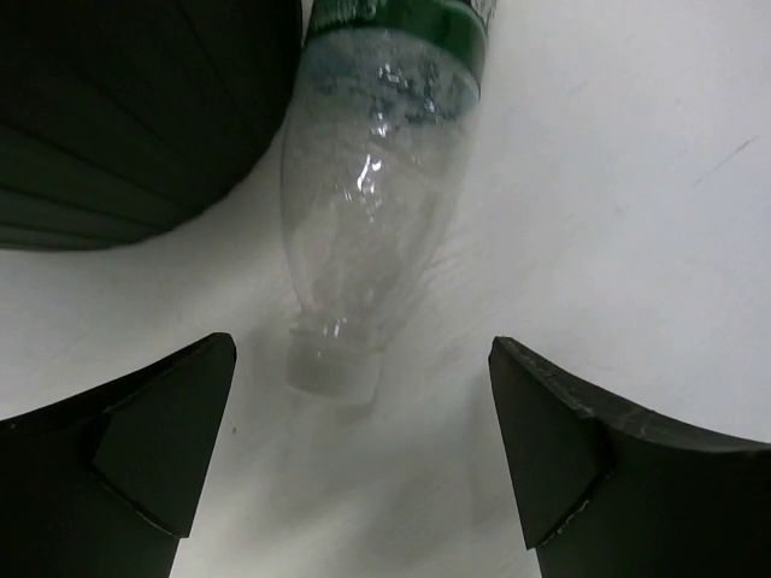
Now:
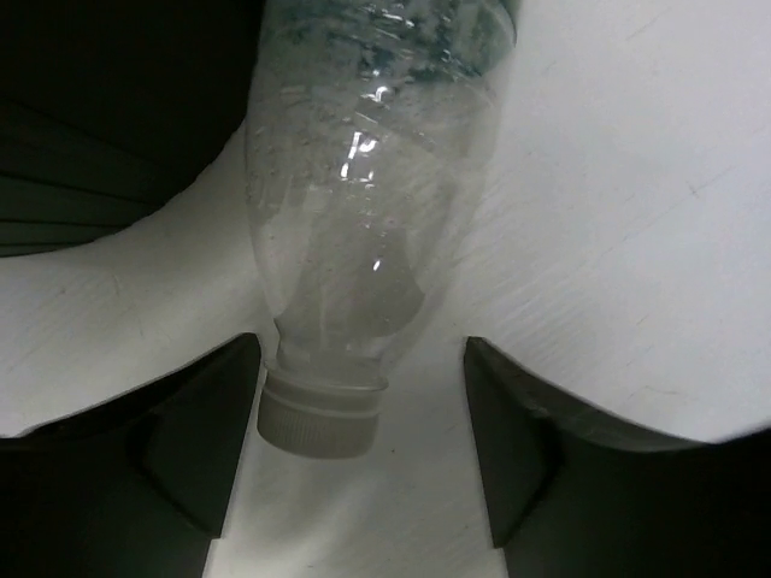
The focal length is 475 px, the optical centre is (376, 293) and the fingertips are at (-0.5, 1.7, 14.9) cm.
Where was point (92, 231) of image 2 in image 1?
[146, 231]
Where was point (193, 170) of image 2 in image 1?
[227, 186]
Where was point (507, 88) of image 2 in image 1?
[475, 131]
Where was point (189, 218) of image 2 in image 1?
[222, 225]
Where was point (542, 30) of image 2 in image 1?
[502, 90]
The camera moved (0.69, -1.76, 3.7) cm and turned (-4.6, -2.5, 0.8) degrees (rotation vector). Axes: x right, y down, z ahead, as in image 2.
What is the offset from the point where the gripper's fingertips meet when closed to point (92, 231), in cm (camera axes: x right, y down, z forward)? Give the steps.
Match in image 1: (146, 231)
Lens distortion: small
Without the rotation = (146, 231) rotated by (4.6, 2.5, -0.8) degrees = (167, 196)
Parallax in x = 167 - 92 = 75 px
Pixels from centre = 167 - 376 = -209 px
Depth = (focal length × move right - pixels from centre × move ahead) / parallax = (475 × 0.69 - (-209) × 3.7) / 75 = (327.75 - (-773.3)) / 75 = 1101.05 / 75 = 14.7 cm
Right of the camera = (x - centre x) × depth / focal length = (92 - 376) × 14.7 / 475 = -8.8 cm
Down from the camera = (y - centre y) × depth / focal length = (231 - 293) × 14.7 / 475 = -1.9 cm
Offset = (right, down, depth) - fingertips = (-8.8, -1.9, 14.7) - (-0.5, 1.7, 14.9) = (-8.3, -3.6, -0.2) cm
Would closing now pinch that exact spot? no
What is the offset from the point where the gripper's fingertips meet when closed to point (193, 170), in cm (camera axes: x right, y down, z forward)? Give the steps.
Match in image 1: (227, 186)
Lens distortion: small
Without the rotation = (227, 186) rotated by (4.6, 2.5, -0.8) degrees = (245, 149)
Parallax in x = 245 - 193 = 52 px
Pixels from centre = 245 - 376 = -131 px
Depth = (focal length × move right - pixels from centre × move ahead) / parallax = (475 × 0.69 - (-131) × 3.7) / 52 = (327.75 - (-484.7)) / 52 = 812.45 / 52 = 15.6 cm
Right of the camera = (x - centre x) × depth / focal length = (193 - 376) × 15.6 / 475 = -6.0 cm
Down from the camera = (y - centre y) × depth / focal length = (170 - 293) × 15.6 / 475 = -4.0 cm
Offset = (right, down, depth) - fingertips = (-6.0, -4.0, 15.6) - (-0.5, 1.7, 14.9) = (-5.5, -5.7, 0.7) cm
Would closing now pinch that exact spot? no
